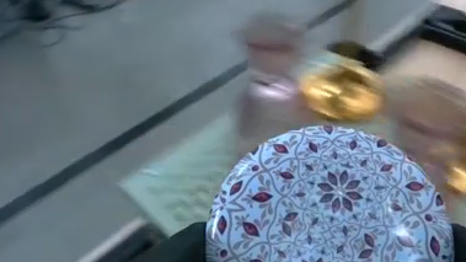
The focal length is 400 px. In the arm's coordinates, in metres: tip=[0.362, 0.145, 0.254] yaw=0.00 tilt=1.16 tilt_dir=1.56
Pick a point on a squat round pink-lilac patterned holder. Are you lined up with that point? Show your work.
Squat round pink-lilac patterned holder: at (330, 247)
Going straight down, the gripper lands at: (327, 240)
Offset right in the picture ≈ -0.001 m
Offset up in the picture ≈ -0.010 m
Picture right, in the arm's axes = (cos(yaw), sin(yaw)) = (cos(0.00), sin(0.00)) = (1.000, 0.000)
Picture up, in the arm's axes = (-sin(yaw), cos(yaw)) = (0.000, 1.000)
Move = offset right × picture right + offset up × picture up = -0.001 × (1.000, 0.000) + (-0.010) × (0.000, 1.000) = (-0.001, -0.010) m
Goal = tip + move = (0.362, 0.145) + (-0.001, -0.010) = (0.361, 0.135) m
Length of the move = √((-0.001)² + (-0.010)²) = 0.010 m
Lined up (within 0.02 m)? 0.010 < 0.02, so yes
